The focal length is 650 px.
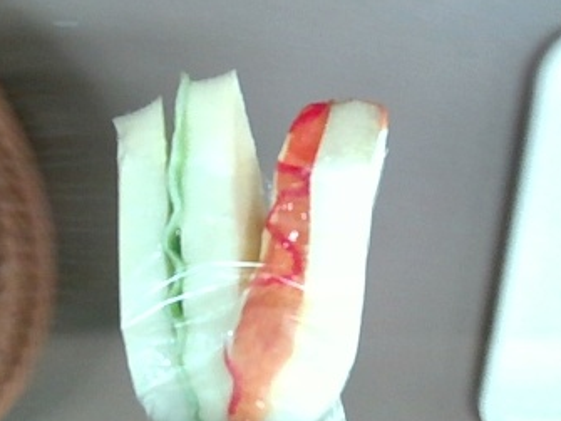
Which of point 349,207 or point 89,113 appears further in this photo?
point 89,113

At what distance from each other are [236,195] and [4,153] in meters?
0.200

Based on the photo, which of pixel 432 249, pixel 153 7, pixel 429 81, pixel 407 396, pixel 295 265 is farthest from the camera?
pixel 407 396

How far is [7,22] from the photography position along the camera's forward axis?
319 millimetres

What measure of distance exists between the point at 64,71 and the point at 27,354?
14.1 cm

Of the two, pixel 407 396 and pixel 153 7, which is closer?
pixel 153 7

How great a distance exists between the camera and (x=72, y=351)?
1.250 feet

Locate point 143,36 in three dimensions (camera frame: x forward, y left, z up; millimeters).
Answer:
(325, 69, 88)

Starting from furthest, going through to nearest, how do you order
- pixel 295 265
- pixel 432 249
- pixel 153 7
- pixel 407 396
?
pixel 407 396
pixel 432 249
pixel 153 7
pixel 295 265

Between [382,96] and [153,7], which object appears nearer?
[153,7]

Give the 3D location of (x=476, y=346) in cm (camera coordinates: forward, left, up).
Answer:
(40.0, -12.1, -8.4)

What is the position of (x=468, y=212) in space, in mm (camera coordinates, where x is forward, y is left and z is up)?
(369, -107, -1)

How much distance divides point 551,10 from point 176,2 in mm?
195

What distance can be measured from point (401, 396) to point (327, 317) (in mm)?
318

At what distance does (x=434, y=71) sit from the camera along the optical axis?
34.2 centimetres

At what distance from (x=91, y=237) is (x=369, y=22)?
18.8cm

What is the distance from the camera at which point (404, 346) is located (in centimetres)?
39.7

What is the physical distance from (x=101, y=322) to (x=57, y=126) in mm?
115

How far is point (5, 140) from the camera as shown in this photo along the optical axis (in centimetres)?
28.3

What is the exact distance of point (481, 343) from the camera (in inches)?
15.73

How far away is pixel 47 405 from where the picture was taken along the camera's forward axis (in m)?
0.392

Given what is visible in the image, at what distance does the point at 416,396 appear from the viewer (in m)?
0.410

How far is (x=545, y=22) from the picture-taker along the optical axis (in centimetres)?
33.6
